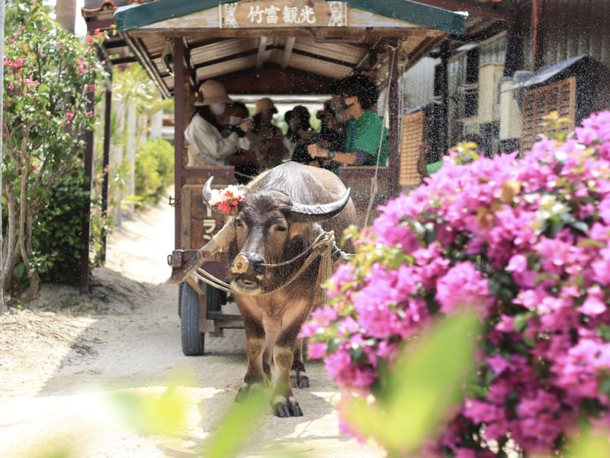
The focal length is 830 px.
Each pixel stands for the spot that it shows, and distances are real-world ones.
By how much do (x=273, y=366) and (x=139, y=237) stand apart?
10.3m

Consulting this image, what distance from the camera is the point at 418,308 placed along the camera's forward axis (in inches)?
91.0

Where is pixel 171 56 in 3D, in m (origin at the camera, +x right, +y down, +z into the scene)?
(-1.25, -1.62, 7.82)

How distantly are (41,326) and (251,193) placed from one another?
325 centimetres

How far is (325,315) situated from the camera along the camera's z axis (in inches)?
99.3

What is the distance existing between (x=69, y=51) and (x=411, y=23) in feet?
13.4

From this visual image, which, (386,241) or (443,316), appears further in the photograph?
(386,241)

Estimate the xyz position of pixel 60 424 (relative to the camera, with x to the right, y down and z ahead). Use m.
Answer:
(-1.36, 1.08, 4.63)

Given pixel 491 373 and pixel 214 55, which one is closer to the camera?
pixel 491 373

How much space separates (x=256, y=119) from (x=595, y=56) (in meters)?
3.28

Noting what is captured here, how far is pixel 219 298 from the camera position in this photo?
7.42m

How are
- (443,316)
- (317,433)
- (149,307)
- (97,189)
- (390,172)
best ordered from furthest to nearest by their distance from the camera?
(97,189) → (149,307) → (390,172) → (317,433) → (443,316)

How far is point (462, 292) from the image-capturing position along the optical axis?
220cm

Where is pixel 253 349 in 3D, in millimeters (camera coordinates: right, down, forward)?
(-344, 803, 5582)

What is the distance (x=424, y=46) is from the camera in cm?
729

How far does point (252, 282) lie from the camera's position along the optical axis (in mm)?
4895

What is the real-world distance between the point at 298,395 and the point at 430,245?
12.2 feet

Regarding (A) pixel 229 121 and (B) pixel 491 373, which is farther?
(A) pixel 229 121

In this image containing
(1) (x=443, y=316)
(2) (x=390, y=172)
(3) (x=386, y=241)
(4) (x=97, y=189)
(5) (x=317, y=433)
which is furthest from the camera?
(4) (x=97, y=189)

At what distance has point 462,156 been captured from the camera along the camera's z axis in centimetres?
277

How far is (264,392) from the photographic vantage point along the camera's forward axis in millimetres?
1084

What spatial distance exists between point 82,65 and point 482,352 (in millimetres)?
7604

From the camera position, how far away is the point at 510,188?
91.9 inches
